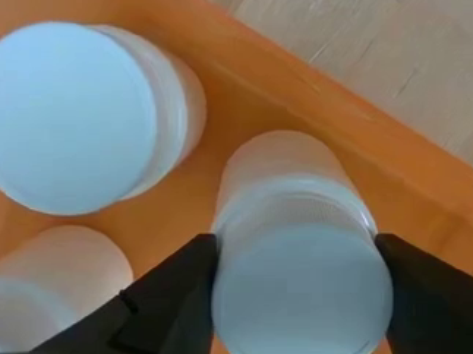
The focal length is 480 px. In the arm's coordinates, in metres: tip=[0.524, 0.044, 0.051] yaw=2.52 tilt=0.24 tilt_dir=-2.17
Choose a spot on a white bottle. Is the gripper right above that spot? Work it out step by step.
White bottle: at (299, 283)
Where the gripper would land: (306, 261)
Error right in the image ≈ -0.003 m
Error up in the image ≈ 0.000 m
Image right, in the arm's axes = (cos(yaw), sin(yaw)) = (cos(2.52), sin(2.52)) = (-0.813, 0.582)
Image up, in the arm's axes = (-sin(yaw), cos(yaw)) = (-0.582, -0.813)
Move = error right × image right + error up × image up = -0.003 × (-0.813, 0.582) + 0.000 × (-0.582, -0.813) = (0.002, -0.002) m
Goal = tip + move = (0.524, 0.044) + (0.002, -0.002) = (0.526, 0.042) m
Distance to move = √(0.002² + (-0.002)²) = 0.003 m
Lined up (within 0.02 m)? 0.003 < 0.02, so yes
